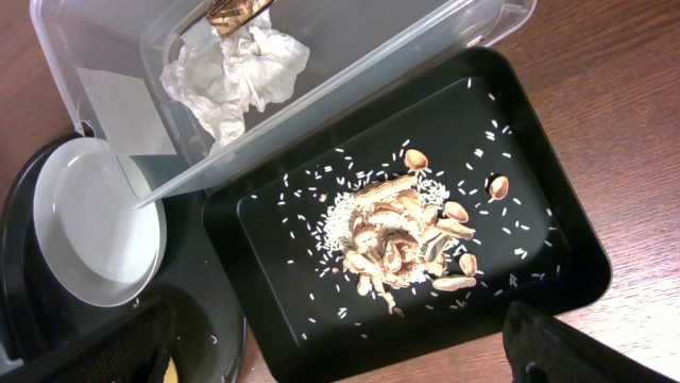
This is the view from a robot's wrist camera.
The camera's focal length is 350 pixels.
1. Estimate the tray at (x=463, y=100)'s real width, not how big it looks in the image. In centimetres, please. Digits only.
27.8
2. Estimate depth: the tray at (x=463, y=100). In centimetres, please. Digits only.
27.1
